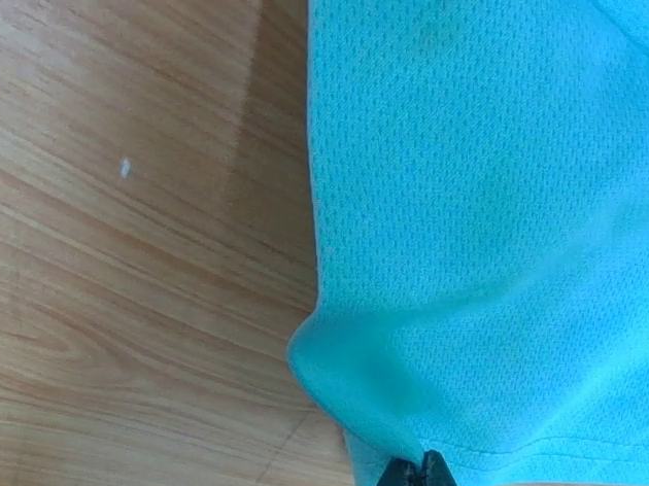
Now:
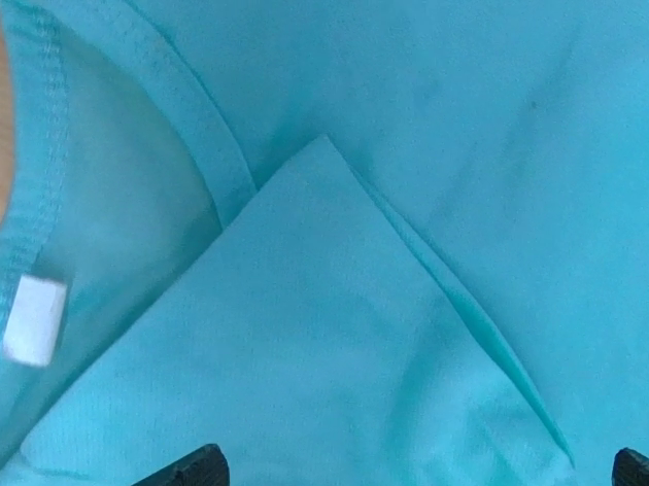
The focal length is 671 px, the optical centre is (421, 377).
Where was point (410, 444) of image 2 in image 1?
out of view
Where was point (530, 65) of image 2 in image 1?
out of view
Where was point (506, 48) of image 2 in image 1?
out of view
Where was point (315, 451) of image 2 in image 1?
out of view
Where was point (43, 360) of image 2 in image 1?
out of view
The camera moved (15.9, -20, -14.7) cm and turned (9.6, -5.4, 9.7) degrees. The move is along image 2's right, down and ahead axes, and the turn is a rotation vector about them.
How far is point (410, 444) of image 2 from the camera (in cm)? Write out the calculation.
In image 1: out of view, so can't triangulate
Estimated depth ≈ 27.0 cm
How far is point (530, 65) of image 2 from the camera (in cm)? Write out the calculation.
In image 1: out of view, so can't triangulate
Estimated depth ≈ 23.0 cm
